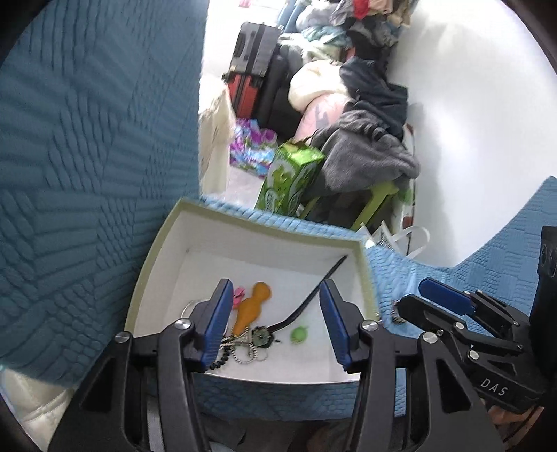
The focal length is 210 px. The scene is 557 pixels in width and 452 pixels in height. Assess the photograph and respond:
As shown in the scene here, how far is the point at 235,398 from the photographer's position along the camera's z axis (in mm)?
197

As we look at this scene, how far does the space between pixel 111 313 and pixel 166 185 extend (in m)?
0.158

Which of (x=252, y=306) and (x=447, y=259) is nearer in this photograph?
(x=252, y=306)

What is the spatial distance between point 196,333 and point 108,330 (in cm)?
13.2

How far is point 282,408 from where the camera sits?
0.660 ft

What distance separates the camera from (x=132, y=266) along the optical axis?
17.7 cm

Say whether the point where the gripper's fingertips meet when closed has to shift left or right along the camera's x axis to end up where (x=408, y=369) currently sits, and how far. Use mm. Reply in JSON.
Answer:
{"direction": "right", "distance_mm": 52}

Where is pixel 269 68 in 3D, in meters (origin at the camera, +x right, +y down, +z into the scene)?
(-0.040, -1.028, 1.087)

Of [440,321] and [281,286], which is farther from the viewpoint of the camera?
[281,286]

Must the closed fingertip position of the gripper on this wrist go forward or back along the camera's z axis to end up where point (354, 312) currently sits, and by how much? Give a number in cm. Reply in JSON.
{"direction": "back", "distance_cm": 4.7}

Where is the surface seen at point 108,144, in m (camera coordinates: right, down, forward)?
(-0.118, -0.060, 0.108)

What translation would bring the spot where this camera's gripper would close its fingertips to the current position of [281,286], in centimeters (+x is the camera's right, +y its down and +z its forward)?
(1.0, 5.2, 18.7)

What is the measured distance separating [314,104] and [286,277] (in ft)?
3.083

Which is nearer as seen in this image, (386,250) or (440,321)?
(440,321)

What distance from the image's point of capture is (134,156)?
0.480ft

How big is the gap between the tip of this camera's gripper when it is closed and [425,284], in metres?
0.134

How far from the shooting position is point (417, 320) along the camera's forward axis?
0.364ft

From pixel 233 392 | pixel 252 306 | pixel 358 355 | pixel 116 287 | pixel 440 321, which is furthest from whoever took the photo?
pixel 252 306

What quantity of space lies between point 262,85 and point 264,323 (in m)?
1.420

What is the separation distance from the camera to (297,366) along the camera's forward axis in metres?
0.246

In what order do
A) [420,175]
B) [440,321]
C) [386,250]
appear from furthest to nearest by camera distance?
[420,175], [386,250], [440,321]

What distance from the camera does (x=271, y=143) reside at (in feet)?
4.247

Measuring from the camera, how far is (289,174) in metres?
0.738

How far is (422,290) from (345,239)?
0.416 feet

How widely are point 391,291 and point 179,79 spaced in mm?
485

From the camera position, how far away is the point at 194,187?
328 millimetres

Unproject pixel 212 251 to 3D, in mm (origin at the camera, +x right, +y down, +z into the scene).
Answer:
(-95, 33, 311)
